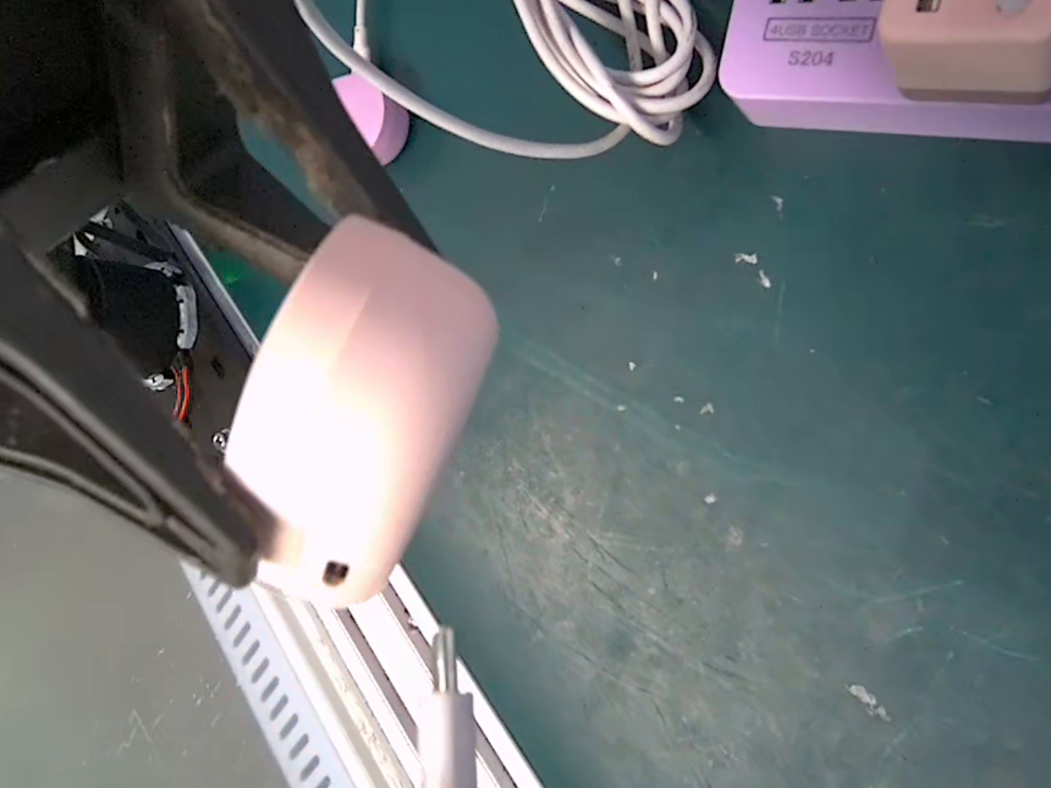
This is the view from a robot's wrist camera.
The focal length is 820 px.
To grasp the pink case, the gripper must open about 26 millimeters.
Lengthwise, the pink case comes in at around 46 millimeters.
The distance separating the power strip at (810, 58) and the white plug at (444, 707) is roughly 254 millimeters.
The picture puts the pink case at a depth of 97 millimeters.
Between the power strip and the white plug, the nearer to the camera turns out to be the white plug.
